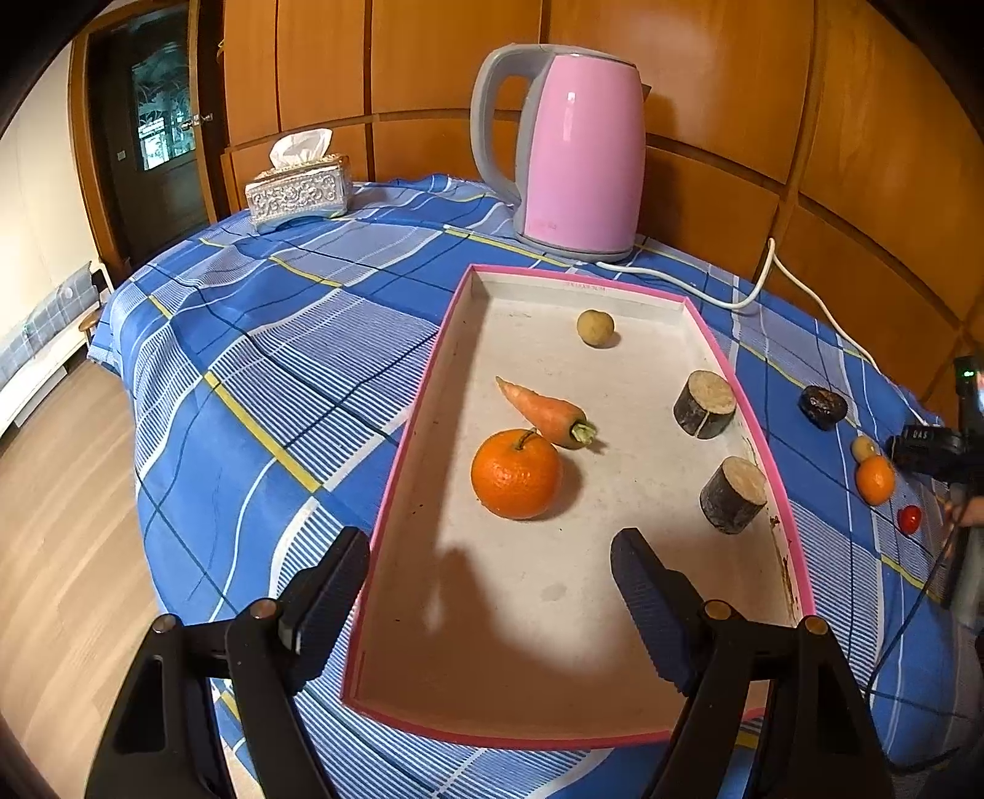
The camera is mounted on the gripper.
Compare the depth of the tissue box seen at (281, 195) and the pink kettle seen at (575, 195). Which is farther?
The tissue box sits farther back.
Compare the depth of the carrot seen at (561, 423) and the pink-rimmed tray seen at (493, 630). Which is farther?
The carrot sits farther back.
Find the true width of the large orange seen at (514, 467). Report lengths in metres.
Around 0.036 metres, I'd say.
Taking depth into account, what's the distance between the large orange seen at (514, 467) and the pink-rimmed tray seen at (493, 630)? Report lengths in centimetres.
approx 6.5 centimetres
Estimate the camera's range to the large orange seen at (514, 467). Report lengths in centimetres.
About 14.6 centimetres from the camera.
